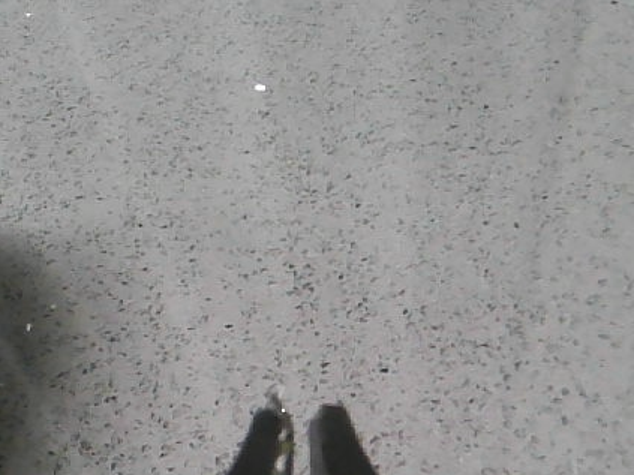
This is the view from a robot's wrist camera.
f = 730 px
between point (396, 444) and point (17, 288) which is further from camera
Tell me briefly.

That's point (17, 288).

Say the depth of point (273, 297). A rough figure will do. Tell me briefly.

277 millimeters from the camera.

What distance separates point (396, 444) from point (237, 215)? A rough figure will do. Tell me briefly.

approx 125 millimeters

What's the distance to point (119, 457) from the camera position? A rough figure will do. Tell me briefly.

Roughly 235 millimeters.

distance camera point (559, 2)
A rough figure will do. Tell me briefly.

Roughly 404 millimeters from the viewpoint.

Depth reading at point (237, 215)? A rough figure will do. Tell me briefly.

About 311 millimeters.

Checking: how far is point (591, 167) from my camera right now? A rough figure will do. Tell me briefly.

The depth is 310 millimeters.

